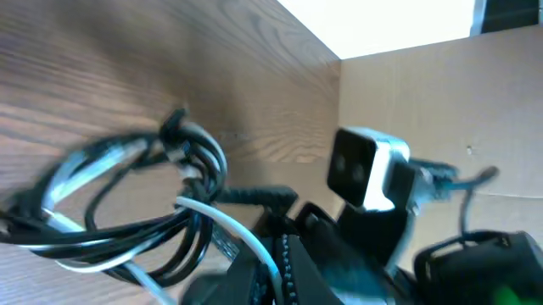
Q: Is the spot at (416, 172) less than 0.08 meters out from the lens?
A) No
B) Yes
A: A
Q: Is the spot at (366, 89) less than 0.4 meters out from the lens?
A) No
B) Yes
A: A
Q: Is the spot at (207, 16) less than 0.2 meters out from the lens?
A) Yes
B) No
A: B
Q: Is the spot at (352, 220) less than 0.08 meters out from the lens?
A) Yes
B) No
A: B
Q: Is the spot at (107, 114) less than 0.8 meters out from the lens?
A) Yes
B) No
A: A
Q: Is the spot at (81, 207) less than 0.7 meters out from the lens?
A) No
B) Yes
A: B
